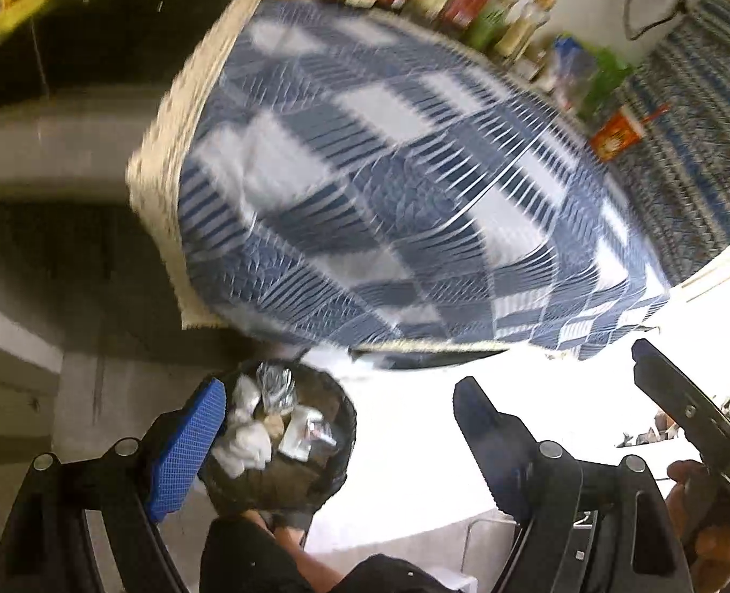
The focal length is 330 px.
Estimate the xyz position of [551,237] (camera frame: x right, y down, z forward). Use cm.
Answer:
(19.1, -5.9, 29.5)

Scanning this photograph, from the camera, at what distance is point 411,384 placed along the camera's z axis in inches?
43.98

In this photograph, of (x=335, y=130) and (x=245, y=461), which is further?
(x=245, y=461)

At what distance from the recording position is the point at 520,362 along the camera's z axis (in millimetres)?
1258

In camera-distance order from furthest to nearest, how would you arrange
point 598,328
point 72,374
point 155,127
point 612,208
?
point 72,374 → point 598,328 → point 612,208 → point 155,127

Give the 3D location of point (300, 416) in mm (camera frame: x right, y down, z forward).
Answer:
(-103, 195, 507)

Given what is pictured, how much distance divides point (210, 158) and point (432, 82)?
29.7 centimetres

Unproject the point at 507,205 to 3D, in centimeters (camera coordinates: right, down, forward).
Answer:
(13.4, -8.4, 28.2)

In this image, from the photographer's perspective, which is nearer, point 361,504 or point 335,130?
point 335,130

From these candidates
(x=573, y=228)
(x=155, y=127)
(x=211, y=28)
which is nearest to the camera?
(x=155, y=127)

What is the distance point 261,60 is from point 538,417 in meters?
1.50

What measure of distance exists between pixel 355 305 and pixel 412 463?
875 millimetres

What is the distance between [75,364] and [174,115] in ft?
3.18

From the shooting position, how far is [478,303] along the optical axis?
0.37 metres

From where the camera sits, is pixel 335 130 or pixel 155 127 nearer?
pixel 155 127

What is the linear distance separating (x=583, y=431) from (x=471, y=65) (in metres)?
1.62

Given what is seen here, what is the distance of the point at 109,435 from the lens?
68.4cm

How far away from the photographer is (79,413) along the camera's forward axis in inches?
25.93

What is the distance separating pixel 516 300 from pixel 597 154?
0.48 metres

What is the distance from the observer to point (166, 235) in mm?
206

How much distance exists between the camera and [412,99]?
0.975 ft

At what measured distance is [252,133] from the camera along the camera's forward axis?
197 mm

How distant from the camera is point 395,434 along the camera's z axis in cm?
104.4
